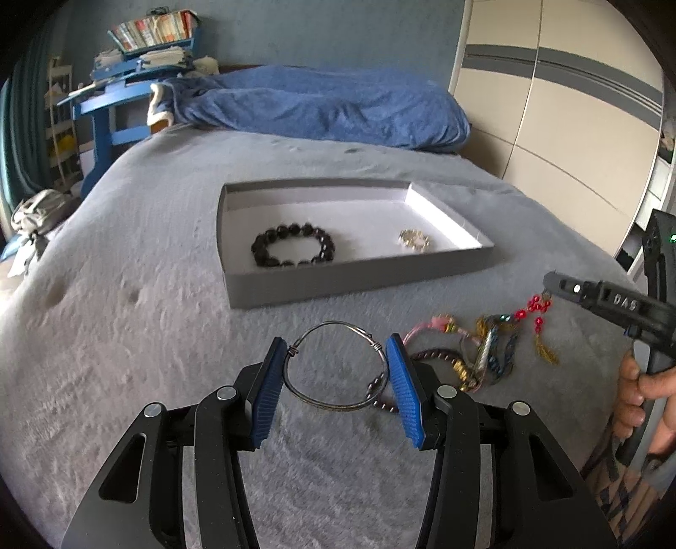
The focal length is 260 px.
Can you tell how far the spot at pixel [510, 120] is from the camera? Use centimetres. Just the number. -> 115.9
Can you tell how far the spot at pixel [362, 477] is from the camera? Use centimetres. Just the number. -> 10.9
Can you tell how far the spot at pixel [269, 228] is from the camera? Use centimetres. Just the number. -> 28.8
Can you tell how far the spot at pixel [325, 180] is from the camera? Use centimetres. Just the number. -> 34.5
